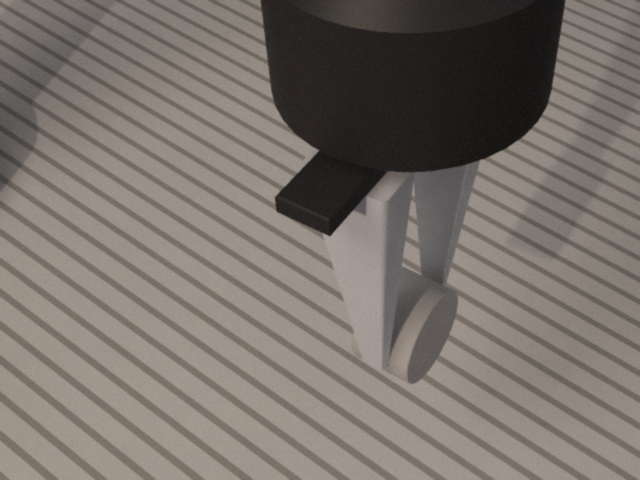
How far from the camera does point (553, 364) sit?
43.1cm

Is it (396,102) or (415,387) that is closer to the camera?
(396,102)

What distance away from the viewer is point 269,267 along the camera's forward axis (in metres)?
0.46

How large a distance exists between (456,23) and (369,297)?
0.10 m

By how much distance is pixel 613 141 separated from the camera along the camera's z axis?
0.53m

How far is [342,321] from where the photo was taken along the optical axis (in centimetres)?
44.4

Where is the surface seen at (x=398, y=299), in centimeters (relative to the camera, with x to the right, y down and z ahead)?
(2.5, 1.9, 30.6)

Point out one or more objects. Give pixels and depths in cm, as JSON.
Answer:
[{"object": "cylinder", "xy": [418, 326], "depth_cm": 30.1}]

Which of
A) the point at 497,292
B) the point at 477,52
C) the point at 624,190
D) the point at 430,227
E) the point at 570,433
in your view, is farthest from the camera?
the point at 624,190

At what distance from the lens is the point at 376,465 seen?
15.62 inches

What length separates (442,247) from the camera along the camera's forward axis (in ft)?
1.02

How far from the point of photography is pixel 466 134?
21.3 centimetres

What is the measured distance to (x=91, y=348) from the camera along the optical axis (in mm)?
432

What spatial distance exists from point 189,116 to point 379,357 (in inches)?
10.73

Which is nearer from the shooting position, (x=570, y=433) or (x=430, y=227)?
(x=430, y=227)

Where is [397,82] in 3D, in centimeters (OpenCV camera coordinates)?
(1.6, -3.3, 20.1)

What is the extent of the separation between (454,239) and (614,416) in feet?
0.51

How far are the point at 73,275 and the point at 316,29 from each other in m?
0.29
